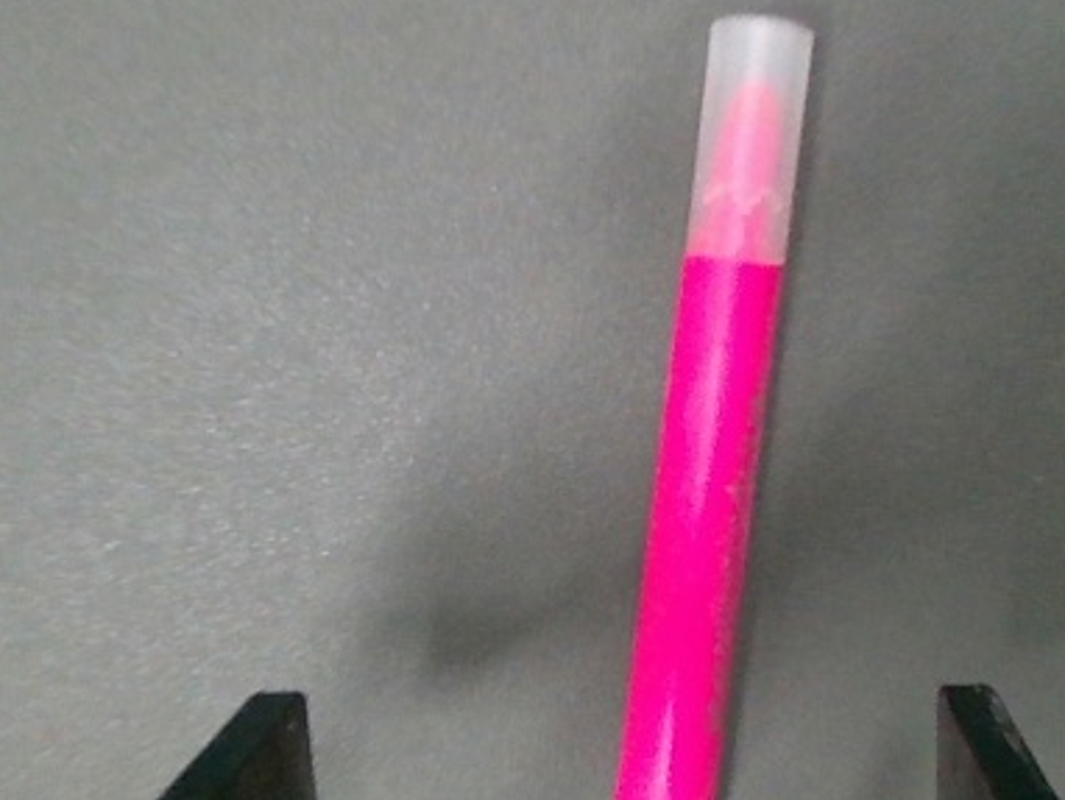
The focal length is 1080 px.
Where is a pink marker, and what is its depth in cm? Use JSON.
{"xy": [759, 59], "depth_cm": 16.4}
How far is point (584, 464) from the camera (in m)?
0.175
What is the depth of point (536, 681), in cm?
17.8
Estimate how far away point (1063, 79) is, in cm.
17.2
